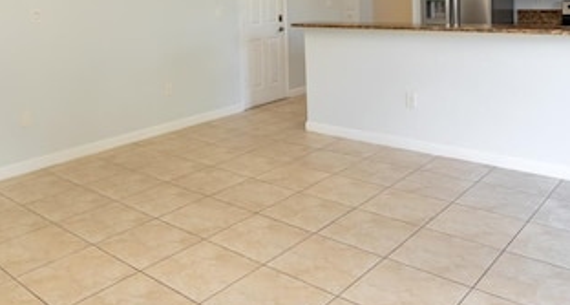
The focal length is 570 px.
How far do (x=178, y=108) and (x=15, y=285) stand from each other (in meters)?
3.15

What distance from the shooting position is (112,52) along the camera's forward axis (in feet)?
16.3

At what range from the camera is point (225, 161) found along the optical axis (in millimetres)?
4631

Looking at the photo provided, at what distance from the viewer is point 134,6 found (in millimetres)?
5086

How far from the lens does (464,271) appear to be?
9.31 ft

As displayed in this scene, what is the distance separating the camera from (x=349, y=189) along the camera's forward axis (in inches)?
155

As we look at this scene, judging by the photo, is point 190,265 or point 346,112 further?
point 346,112

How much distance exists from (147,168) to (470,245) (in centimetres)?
250

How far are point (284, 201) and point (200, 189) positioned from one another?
66 centimetres

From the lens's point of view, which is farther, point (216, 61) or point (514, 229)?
point (216, 61)

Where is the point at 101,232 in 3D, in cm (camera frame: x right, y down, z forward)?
(-107, 46, 333)

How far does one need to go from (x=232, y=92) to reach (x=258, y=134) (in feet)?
3.41

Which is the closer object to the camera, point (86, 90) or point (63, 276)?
point (63, 276)

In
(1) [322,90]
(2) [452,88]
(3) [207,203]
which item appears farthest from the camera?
(1) [322,90]

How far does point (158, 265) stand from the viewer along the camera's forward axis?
2.93 metres

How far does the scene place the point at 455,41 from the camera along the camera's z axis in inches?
173

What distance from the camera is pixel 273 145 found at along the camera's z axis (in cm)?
505

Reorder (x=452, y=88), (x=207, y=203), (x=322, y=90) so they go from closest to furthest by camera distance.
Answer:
(x=207, y=203) < (x=452, y=88) < (x=322, y=90)

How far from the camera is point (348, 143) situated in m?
5.06

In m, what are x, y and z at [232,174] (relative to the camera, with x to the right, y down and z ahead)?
(-0.40, 0.16, 4.31)

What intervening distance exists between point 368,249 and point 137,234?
1.29 metres

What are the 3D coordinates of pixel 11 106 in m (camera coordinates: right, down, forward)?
(-2.14, -0.35, 4.31)

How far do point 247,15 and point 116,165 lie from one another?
2.55 meters
